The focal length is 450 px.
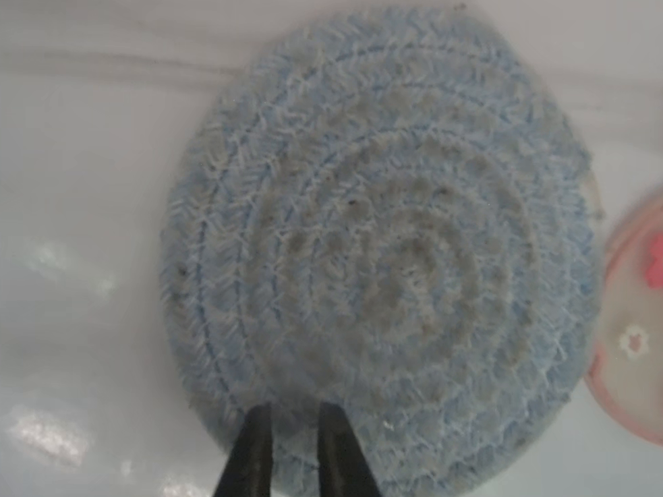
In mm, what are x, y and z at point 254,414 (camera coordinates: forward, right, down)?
(103, -17, 33)

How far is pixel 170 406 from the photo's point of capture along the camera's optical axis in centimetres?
10.4

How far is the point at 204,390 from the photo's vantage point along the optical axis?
0.343 ft

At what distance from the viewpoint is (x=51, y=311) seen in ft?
0.31

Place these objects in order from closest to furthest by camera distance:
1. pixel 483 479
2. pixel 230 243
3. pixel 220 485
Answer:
pixel 220 485
pixel 230 243
pixel 483 479

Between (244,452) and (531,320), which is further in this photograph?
(531,320)

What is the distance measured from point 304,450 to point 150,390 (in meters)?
0.04

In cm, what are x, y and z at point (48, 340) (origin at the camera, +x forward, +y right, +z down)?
(9.5, -6.0, 1.8)

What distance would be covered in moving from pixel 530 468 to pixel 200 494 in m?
0.08

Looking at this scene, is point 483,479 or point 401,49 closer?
point 401,49

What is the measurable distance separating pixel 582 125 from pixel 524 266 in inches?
1.37

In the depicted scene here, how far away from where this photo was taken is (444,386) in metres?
0.12

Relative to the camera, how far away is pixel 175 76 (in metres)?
0.09

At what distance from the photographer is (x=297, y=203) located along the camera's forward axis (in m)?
0.10

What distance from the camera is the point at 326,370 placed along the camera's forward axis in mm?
109

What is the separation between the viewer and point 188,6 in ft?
0.28

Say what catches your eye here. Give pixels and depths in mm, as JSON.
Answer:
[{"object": "knitted coaster", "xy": [378, 260], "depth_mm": 106}]
